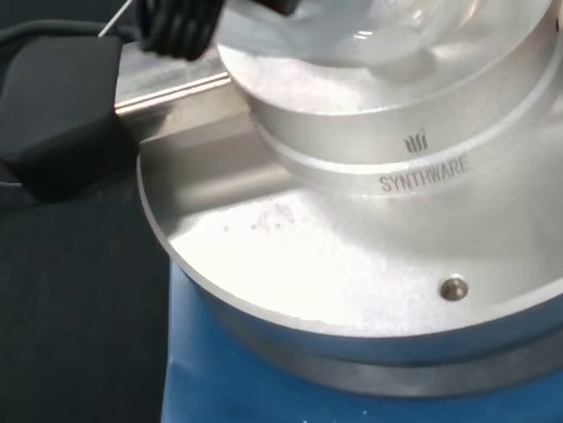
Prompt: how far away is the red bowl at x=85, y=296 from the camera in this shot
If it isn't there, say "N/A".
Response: N/A

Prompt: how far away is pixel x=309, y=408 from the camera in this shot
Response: That's 19 cm.

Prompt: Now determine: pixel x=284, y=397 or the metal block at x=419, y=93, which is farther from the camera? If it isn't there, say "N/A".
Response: Pixel x=284, y=397 is the farther one.

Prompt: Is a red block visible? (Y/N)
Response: N

